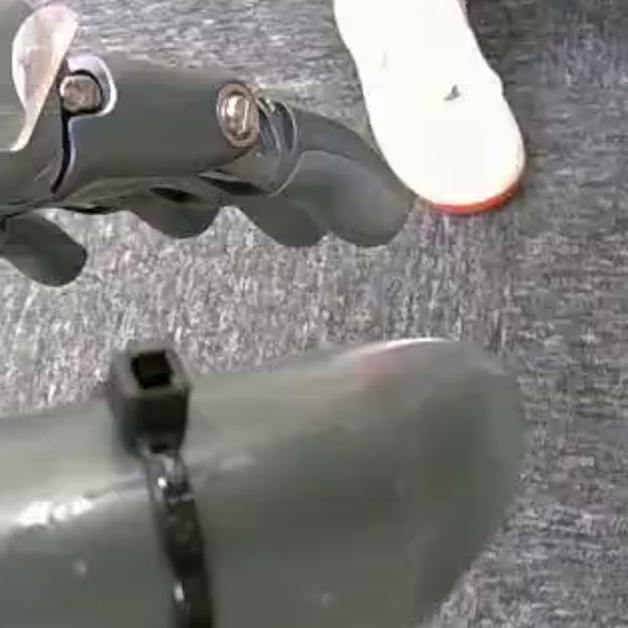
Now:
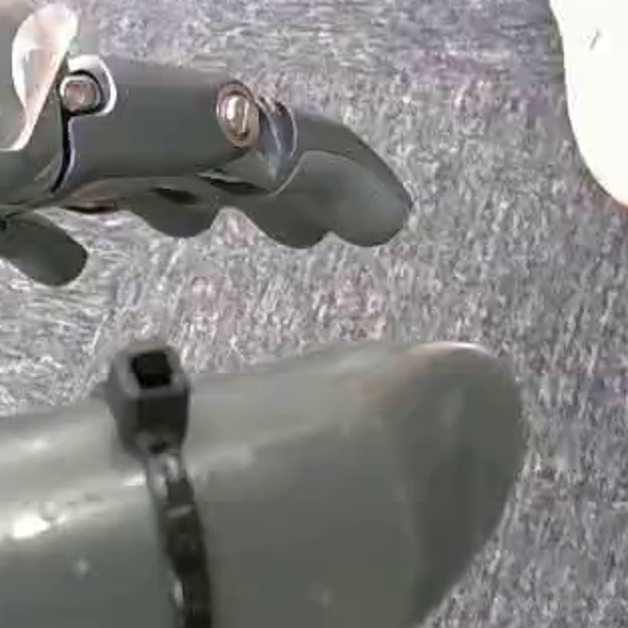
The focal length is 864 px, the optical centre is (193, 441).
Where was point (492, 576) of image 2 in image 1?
hidden
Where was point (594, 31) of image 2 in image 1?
[383, 54]
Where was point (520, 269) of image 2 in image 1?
[352, 271]
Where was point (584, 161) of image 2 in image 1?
[392, 169]
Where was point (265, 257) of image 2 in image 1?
[117, 289]
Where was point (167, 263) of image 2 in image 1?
[22, 307]
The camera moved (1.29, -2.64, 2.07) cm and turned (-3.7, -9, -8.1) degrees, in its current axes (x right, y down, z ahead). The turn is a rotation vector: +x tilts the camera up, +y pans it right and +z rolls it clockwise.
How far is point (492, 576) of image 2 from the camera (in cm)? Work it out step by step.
In image 1: hidden, so can't triangulate
Depth by eye: about 59.0 cm
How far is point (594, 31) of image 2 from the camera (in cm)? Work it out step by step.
In image 1: (383, 54)
Lens distortion: too large to triangulate
Depth by eye: about 60.0 cm
